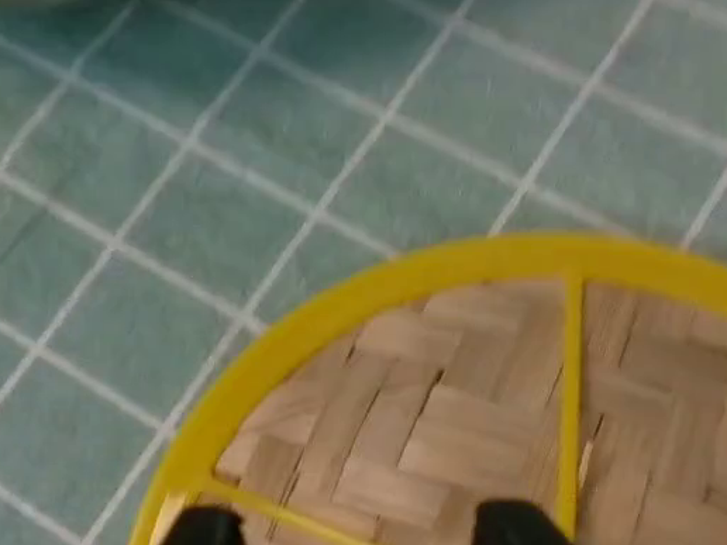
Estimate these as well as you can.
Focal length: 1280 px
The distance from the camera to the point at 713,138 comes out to 35.0cm.
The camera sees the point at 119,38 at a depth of 38.0cm.
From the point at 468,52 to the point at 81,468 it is 15.8cm.
